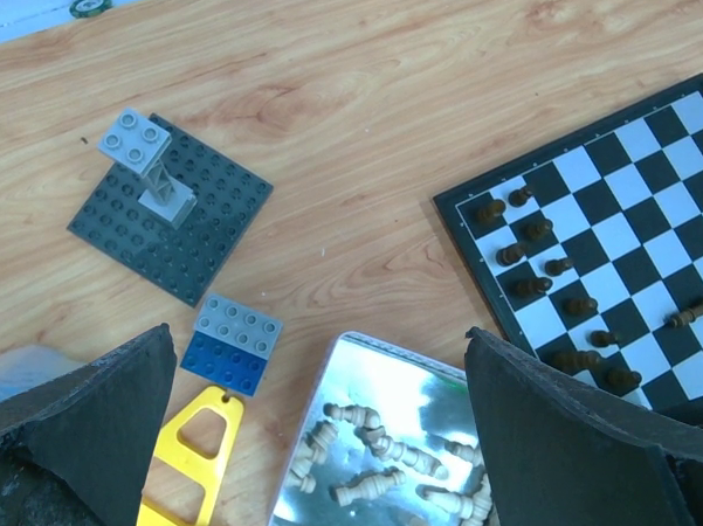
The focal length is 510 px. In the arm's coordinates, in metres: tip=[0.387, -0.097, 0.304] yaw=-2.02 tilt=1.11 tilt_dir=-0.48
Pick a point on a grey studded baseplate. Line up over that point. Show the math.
Grey studded baseplate: at (206, 234)
Spot straight below the gripper: (299, 374)
Error right in the picture ≈ -0.083 m
Error up in the picture ≈ 0.117 m
Picture right, in the arm's axes = (cos(yaw), sin(yaw)) = (cos(-2.02), sin(-2.02)) = (-0.434, -0.901)
Picture up, in the arm's axes = (-sin(yaw), cos(yaw)) = (0.901, -0.434)
Move = error right × picture right + error up × picture up = -0.083 × (-0.434, -0.901) + 0.117 × (0.901, -0.434) = (0.141, 0.024) m
New position = tip + move = (0.387, -0.097) + (0.141, 0.024) = (0.528, -0.073) m
Length of the move = √(0.141² + 0.024²) = 0.143 m
Lined up before moving (within 0.02 m)? 0.143 ≥ 0.02, so no
